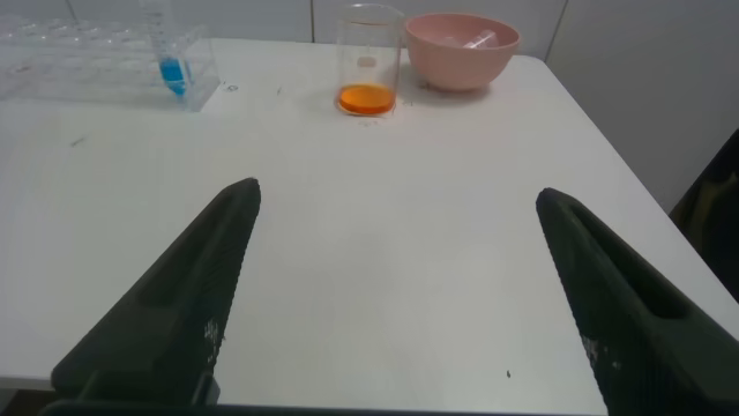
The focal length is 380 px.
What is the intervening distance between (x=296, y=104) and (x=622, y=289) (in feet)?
1.45

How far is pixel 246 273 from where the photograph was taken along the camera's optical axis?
0.27 metres

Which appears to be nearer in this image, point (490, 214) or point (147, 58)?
point (490, 214)

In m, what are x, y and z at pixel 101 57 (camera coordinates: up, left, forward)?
(0.177, 0.304, 0.424)

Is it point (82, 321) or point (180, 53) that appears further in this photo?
point (180, 53)

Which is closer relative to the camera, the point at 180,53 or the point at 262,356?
the point at 262,356

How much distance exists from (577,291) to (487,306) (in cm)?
17.0

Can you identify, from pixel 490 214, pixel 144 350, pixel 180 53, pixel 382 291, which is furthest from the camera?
pixel 180 53

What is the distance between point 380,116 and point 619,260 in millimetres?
391

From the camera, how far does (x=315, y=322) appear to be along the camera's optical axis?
24.2 cm

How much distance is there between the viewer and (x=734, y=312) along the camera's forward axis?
260 millimetres

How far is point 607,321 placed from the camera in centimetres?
8.2

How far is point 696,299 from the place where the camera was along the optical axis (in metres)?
0.27

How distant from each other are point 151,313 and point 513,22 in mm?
687

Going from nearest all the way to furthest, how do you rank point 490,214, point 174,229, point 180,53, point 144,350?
point 144,350 → point 174,229 → point 490,214 → point 180,53

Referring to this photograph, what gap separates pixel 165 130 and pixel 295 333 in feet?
0.99

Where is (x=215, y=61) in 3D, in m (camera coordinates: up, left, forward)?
(0.222, 0.224, 0.552)

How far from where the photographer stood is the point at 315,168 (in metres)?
0.37

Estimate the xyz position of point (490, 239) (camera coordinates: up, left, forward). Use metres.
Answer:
(-0.023, -0.100, 0.305)

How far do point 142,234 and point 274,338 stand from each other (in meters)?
0.15

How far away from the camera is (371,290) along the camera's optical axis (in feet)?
0.86

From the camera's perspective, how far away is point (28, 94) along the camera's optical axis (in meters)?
0.46

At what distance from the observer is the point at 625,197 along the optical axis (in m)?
0.35
